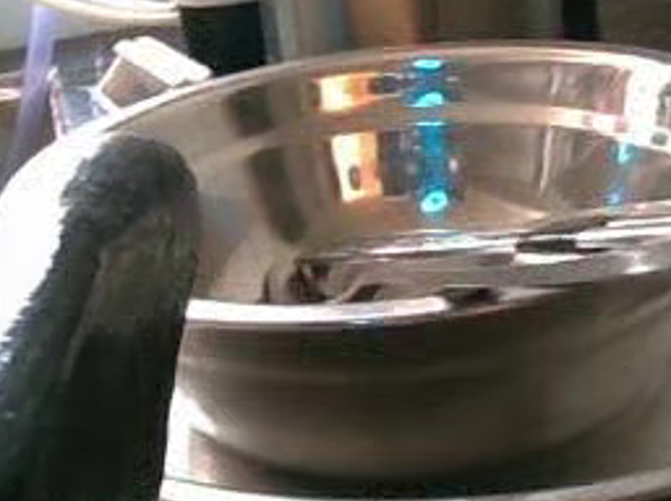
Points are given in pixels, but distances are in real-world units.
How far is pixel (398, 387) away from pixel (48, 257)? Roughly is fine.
9cm.
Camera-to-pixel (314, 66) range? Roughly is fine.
25cm.
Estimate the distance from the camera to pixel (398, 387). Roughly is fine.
15cm.
